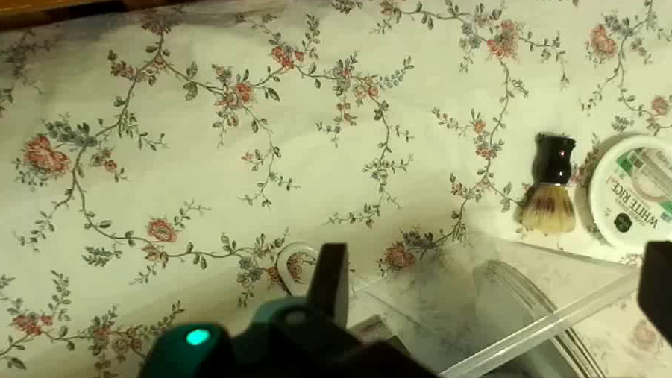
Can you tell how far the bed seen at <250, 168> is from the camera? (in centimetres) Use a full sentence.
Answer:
The distance from the camera to the bed seen at <250, 168> is 53 centimetres.
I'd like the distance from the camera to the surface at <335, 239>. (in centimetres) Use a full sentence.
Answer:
Along the camera's viewing axis, the surface at <335, 239> is 55 centimetres out.
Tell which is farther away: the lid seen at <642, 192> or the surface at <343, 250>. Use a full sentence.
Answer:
Of the lid seen at <642, 192> and the surface at <343, 250>, the more remote from the camera is the lid seen at <642, 192>.
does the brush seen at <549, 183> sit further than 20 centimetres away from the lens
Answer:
Yep
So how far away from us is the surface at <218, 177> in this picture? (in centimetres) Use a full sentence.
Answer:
The distance between the lens and the surface at <218, 177> is 53 centimetres.
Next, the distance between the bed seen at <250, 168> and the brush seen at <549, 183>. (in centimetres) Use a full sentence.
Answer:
Measured in 3D, the distance from the bed seen at <250, 168> to the brush seen at <549, 183> is 31 centimetres.
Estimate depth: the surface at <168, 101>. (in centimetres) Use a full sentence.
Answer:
The distance between the camera and the surface at <168, 101> comes out to 51 centimetres.
